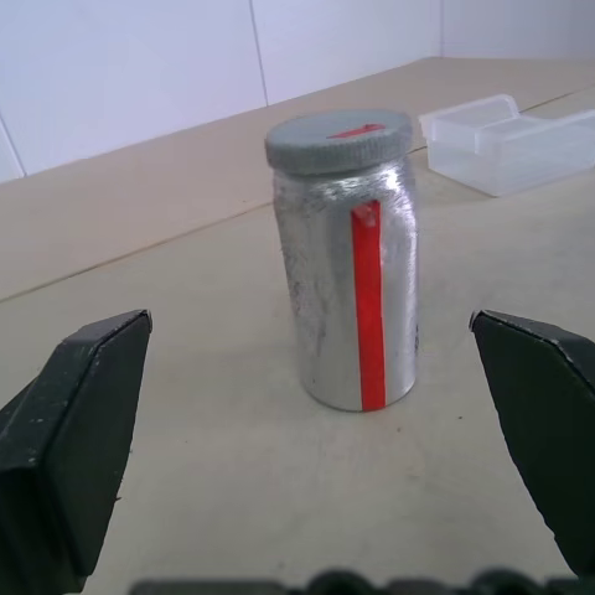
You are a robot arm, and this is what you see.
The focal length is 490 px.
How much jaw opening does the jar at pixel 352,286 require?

I'd say 4.6 centimetres.

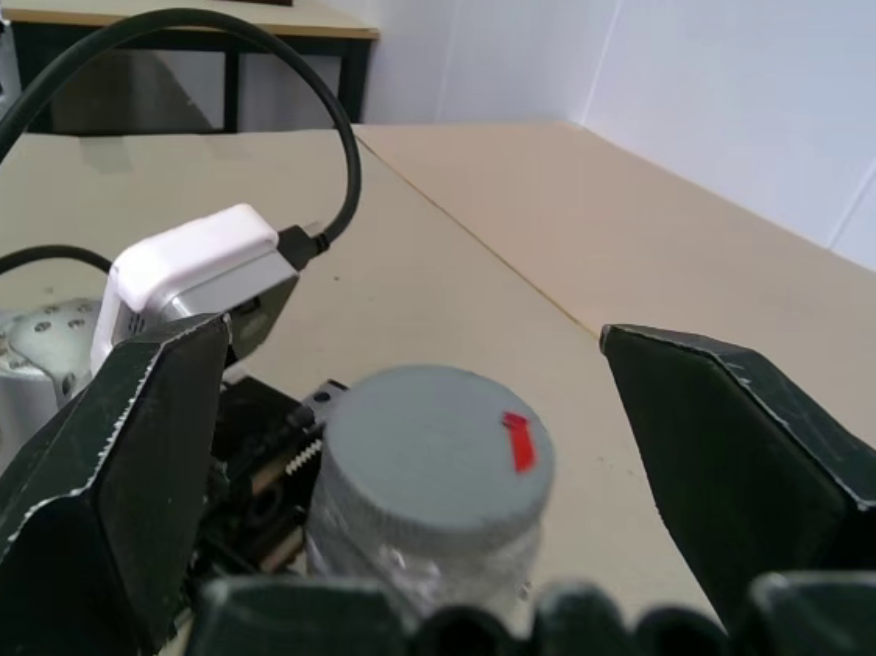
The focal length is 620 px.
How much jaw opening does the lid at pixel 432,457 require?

I'd say 4.7 centimetres.

